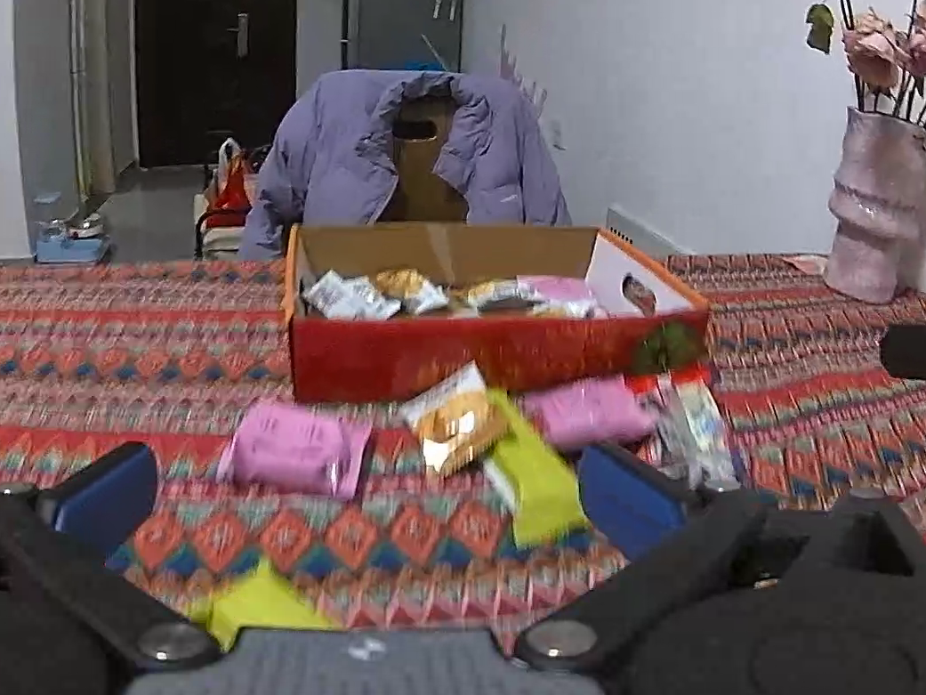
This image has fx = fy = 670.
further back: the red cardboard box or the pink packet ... The red cardboard box
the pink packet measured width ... 8.4 cm
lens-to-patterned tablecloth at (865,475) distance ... 36.5 cm
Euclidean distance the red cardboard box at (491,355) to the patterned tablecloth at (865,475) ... 30.1 cm
